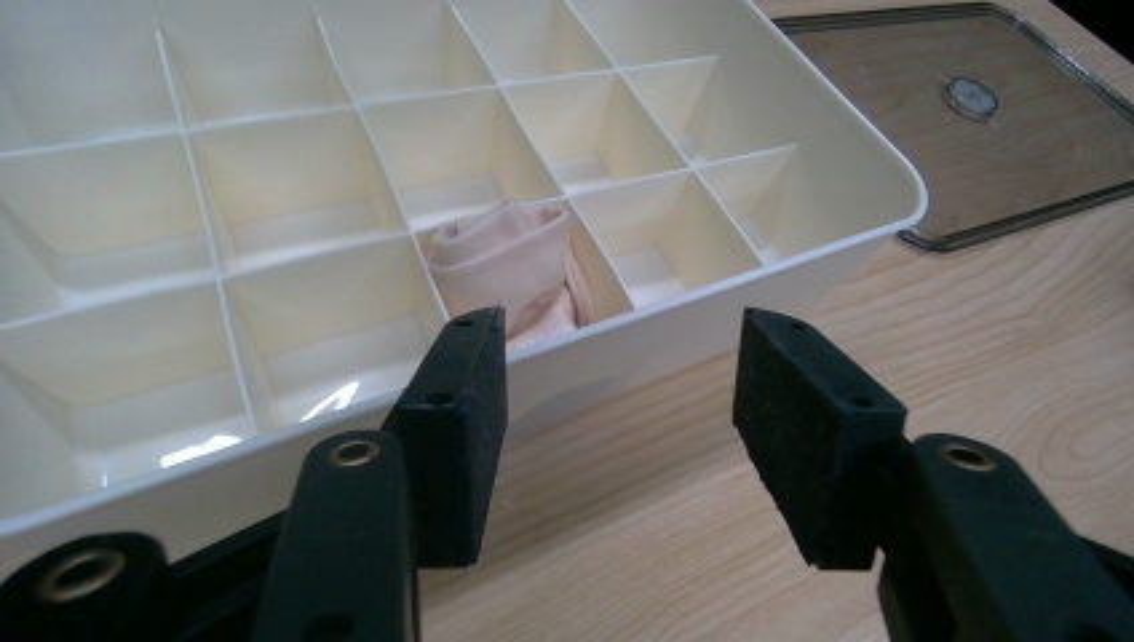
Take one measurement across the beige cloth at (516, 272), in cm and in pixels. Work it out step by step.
Actual size ~ 4.5 cm
Endpoints: (443, 295), (570, 256)
Size in pixels = sqrt((570 - 443)**2 + (295 - 256)**2) = 133 px
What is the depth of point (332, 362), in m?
0.21
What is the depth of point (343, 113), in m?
0.21
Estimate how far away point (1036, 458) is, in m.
0.25
